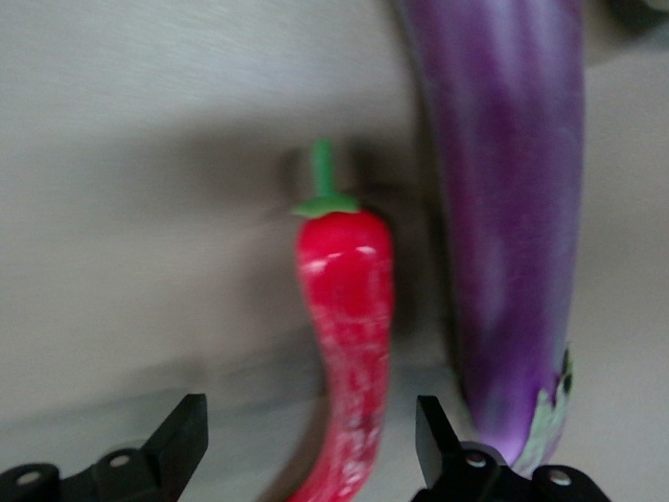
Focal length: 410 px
Q1. If the red chili @ (345, 243) and the purple eggplant @ (500, 62) swapped places, would the red chili @ (345, 243) end up farther left in the picture? Answer in JSON.
A1. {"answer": "no"}

Q2. If a push sent the purple eggplant @ (500, 62) sliding away from the red chili @ (345, 243), which direction would it head from the camera's viewpoint, right or left? Answer in JSON.
A2. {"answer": "right"}

Q3. Picture a shutter sliding up over the image from the bottom. Which gets covered first: the red chili @ (345, 243) or the purple eggplant @ (500, 62)? Answer in JSON.
A3. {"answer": "the red chili"}

